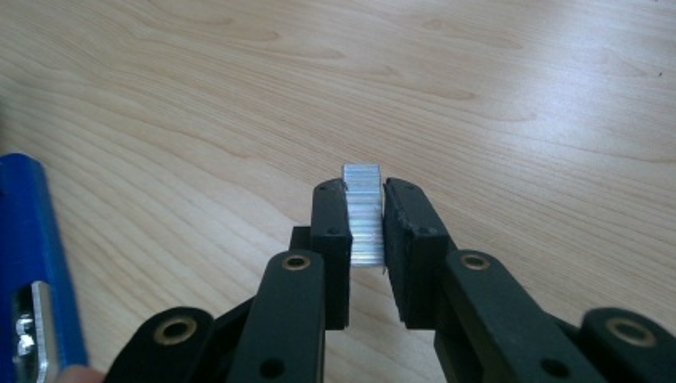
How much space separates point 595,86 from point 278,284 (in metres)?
0.22

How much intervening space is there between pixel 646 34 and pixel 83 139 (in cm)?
34.2

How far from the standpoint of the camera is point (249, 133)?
7.30 inches

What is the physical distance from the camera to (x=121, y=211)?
161 millimetres

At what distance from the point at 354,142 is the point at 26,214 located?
5.93 inches

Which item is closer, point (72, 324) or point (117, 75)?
point (72, 324)

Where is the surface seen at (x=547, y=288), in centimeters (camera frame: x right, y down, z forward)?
(8.0, 3.7, 13.1)

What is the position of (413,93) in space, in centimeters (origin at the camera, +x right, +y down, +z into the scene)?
(4.3, -5.5, 19.6)

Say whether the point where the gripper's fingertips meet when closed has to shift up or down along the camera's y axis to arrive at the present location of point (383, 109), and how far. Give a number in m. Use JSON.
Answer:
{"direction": "up", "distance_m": 0.051}

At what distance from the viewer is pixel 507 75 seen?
0.660 ft

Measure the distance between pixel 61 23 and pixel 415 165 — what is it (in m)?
0.29

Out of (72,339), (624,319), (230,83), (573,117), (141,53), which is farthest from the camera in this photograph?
(141,53)

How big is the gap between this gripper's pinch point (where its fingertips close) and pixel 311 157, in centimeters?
6.9

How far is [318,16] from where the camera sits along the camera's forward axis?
0.25 meters

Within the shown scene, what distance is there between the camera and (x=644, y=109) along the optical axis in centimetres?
18.1

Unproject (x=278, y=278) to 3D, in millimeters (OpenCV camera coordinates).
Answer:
(-11, 16, 65)

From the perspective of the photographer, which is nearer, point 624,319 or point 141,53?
point 624,319

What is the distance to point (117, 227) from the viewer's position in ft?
0.51

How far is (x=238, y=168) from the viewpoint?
0.17 meters

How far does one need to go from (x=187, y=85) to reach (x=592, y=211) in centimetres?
22.4

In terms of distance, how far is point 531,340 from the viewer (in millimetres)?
50

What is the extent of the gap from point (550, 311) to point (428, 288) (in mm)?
82

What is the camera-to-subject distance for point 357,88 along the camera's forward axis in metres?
0.20

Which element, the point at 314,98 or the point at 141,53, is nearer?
the point at 314,98

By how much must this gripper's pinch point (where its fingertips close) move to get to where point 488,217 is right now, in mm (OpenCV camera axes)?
(57, 5, 37)

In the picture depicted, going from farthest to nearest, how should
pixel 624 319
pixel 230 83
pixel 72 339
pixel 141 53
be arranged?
pixel 141 53
pixel 230 83
pixel 72 339
pixel 624 319

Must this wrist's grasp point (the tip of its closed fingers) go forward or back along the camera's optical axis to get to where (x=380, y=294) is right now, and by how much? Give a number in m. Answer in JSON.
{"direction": "forward", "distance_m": 0.021}
